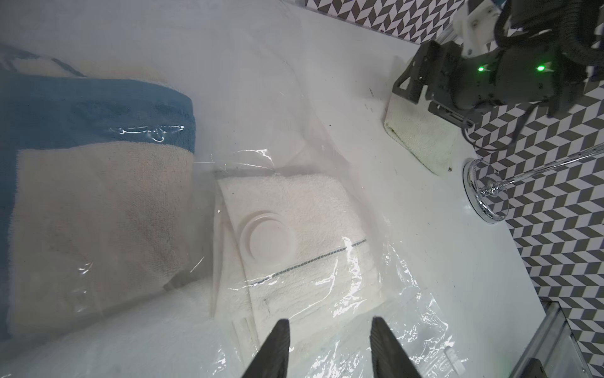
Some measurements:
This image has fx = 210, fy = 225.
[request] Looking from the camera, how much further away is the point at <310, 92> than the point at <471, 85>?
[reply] 0.097 m.
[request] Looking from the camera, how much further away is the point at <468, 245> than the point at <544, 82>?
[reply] 0.220 m.
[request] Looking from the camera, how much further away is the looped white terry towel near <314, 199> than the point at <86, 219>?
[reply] 0.081 m.
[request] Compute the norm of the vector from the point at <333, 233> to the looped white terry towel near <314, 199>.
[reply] 0.042 m.
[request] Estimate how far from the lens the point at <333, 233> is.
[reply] 0.239 m.
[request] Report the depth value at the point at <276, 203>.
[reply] 0.221 m.
